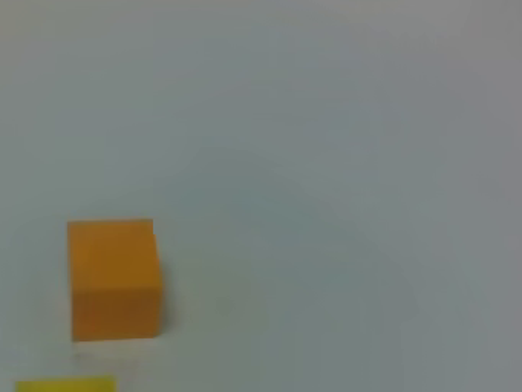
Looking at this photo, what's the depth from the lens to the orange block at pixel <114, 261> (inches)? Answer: I'd say 16.4 in.
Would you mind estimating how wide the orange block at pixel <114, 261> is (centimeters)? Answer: That'd be about 4.0 cm.
